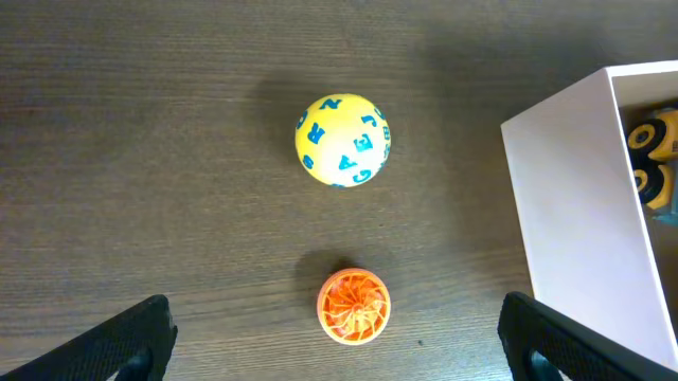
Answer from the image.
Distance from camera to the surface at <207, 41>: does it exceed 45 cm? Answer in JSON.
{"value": false}
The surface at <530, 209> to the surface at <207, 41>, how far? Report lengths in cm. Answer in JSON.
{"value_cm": 29.7}
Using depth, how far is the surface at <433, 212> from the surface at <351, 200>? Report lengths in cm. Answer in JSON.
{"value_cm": 6.9}
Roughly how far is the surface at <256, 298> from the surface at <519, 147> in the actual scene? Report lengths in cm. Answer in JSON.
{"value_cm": 24.2}
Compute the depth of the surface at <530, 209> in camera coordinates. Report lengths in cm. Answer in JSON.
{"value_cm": 28.0}
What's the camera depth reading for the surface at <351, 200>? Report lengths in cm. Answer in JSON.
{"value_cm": 27.5}
